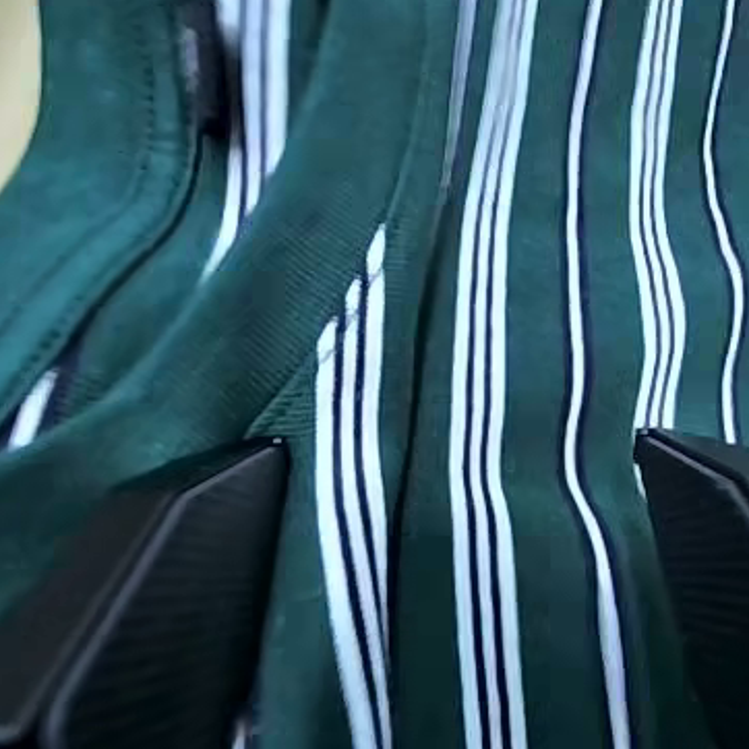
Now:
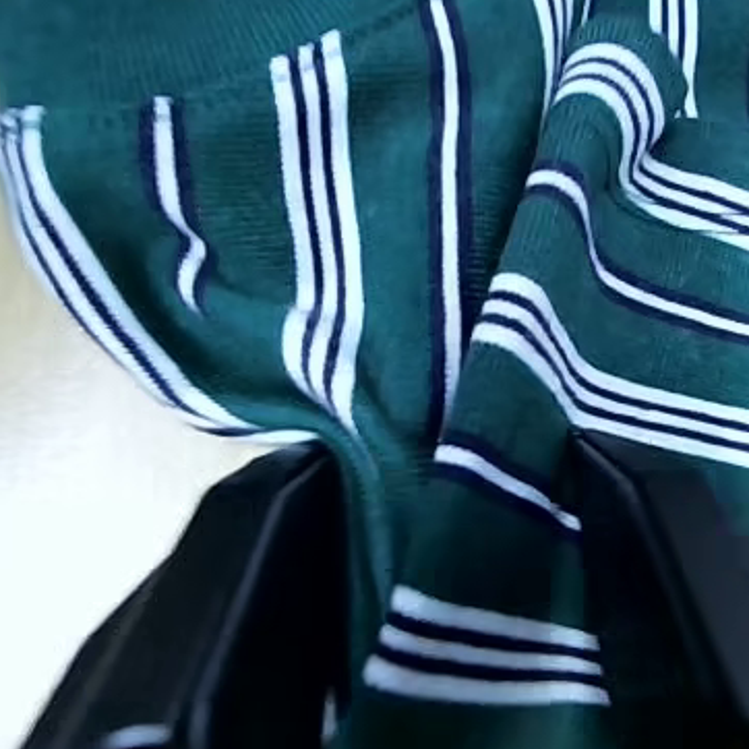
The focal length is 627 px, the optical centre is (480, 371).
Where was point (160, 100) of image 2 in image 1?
moved
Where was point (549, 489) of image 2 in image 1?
moved
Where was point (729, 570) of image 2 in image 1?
on the gripper
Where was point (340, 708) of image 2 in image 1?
moved
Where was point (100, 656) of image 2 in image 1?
on the gripper
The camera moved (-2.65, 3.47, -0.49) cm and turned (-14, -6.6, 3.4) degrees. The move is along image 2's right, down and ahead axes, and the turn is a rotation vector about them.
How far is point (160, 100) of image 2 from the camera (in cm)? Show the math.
Match in image 1: it moved, so can't triangulate
Depth by eye ≈ 9.3 cm
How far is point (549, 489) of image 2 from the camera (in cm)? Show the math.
Match in image 1: it moved, so can't triangulate
Depth by eye ≈ 8.9 cm
